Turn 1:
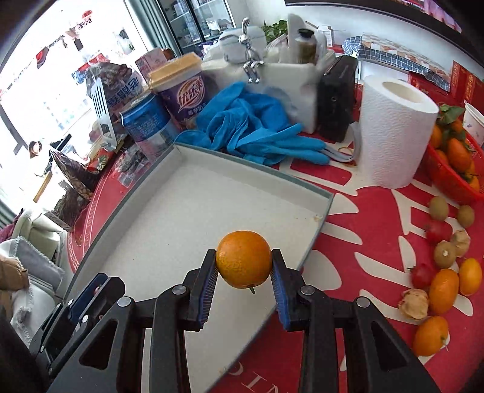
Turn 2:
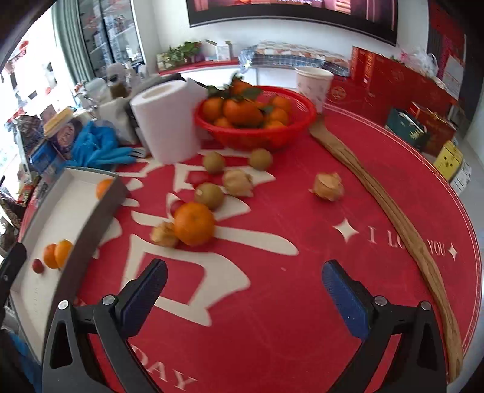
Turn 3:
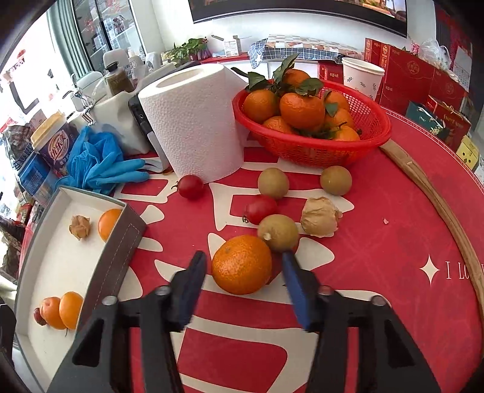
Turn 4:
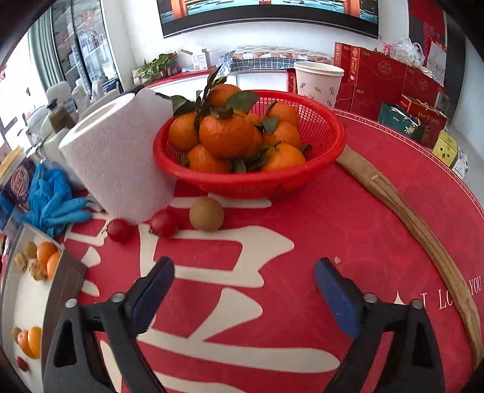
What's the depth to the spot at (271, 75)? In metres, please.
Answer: about 1.128 m
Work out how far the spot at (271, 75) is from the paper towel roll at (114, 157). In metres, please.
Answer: about 1.419 m
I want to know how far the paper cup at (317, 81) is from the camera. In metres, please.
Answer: about 0.183 m
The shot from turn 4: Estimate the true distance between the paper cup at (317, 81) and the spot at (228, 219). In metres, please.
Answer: about 0.200 m
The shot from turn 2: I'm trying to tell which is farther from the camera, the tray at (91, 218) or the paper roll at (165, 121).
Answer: the paper roll
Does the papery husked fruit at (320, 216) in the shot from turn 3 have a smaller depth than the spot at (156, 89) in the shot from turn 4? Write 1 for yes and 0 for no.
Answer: 1
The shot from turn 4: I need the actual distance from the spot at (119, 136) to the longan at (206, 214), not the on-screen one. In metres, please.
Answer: about 0.082 m
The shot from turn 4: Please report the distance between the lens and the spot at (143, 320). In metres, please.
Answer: about 0.062 m
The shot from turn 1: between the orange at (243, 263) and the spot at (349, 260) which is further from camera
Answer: the spot at (349, 260)
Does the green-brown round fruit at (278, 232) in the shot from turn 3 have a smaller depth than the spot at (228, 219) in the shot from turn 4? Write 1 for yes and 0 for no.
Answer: 1
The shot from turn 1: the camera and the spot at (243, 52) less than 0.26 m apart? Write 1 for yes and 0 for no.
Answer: 1
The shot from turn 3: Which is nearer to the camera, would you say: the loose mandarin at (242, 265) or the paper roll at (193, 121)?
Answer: the loose mandarin
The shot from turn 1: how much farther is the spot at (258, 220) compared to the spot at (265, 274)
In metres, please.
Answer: about 0.073 m
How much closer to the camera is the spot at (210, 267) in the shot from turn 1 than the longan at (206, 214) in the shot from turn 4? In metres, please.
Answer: 0.031 m
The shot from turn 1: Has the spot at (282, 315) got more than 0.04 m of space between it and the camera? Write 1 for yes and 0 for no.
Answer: 1
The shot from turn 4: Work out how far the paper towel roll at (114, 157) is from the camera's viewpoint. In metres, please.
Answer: about 0.104 m
